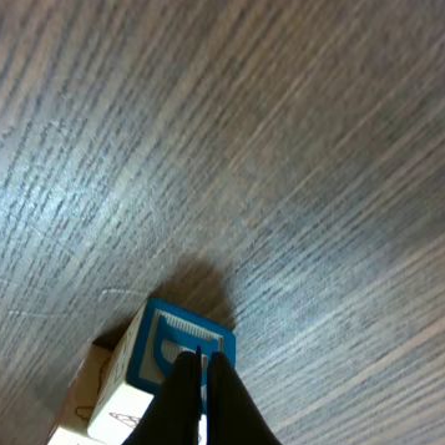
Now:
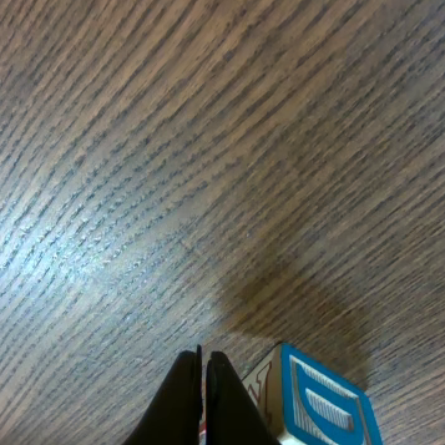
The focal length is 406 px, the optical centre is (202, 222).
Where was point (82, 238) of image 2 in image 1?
out of view
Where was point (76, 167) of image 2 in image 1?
out of view
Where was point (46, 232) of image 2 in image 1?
out of view
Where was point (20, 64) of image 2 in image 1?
out of view
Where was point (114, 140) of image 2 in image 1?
out of view
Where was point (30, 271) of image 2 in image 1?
out of view
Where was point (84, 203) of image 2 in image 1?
out of view
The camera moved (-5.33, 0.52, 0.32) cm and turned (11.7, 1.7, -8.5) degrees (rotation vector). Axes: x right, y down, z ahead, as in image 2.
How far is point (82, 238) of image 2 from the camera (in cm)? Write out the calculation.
In image 1: out of view, so can't triangulate
Depth by eye ≈ 10.7 cm
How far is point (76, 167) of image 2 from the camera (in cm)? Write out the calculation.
In image 1: out of view, so can't triangulate
Depth by eye ≈ 10.0 cm
